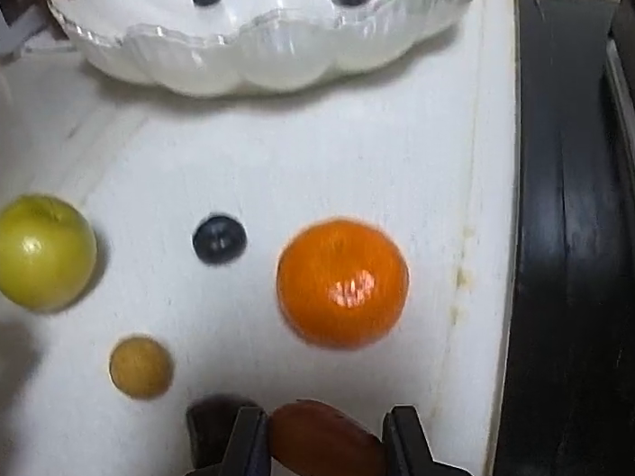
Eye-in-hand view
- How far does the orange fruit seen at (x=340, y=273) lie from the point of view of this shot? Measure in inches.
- around 6.9 inches
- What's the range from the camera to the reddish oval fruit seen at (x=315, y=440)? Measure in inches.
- around 4.5 inches
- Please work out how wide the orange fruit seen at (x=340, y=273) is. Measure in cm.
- around 4.3 centimetres
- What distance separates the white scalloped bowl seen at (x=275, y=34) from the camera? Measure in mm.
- around 222 millimetres
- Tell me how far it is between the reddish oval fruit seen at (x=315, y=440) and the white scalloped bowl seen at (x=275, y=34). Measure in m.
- around 0.176 metres
